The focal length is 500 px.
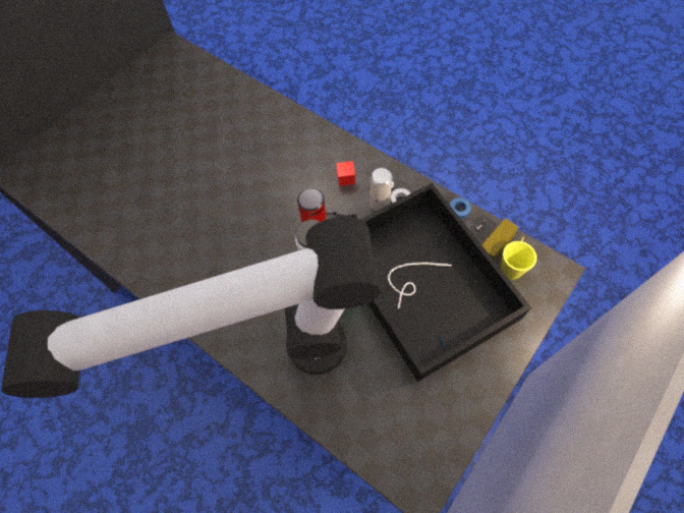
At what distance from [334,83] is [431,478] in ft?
7.192

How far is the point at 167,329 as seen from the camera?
0.795m

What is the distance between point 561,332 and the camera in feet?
6.805

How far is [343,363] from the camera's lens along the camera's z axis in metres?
1.174

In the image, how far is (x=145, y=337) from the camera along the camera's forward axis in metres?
0.797

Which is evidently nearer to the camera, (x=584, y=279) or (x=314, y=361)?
(x=314, y=361)

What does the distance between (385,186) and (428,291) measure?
0.918 feet

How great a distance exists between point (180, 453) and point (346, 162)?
1.291 meters

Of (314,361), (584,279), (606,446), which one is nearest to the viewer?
(606,446)

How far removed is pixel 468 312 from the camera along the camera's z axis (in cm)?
121.8

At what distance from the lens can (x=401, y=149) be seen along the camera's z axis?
2520 millimetres

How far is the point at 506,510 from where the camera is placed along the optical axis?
3.582 ft

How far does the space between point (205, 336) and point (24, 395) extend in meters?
0.432

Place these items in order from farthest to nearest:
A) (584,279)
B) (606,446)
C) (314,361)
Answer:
(584,279), (314,361), (606,446)

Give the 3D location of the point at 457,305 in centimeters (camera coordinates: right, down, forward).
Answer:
(28.2, 12.0, 122.7)

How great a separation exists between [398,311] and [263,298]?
51.2 cm

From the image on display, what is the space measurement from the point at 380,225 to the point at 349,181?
16.0 cm

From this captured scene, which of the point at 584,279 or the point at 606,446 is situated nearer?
the point at 606,446

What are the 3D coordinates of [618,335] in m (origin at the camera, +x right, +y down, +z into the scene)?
(0.615, 0.175, 1.117)

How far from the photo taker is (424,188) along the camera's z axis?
1296mm

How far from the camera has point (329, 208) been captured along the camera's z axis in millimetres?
1366

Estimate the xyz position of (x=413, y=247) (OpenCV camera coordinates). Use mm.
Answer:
(186, -23, 1301)

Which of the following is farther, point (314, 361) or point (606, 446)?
point (314, 361)
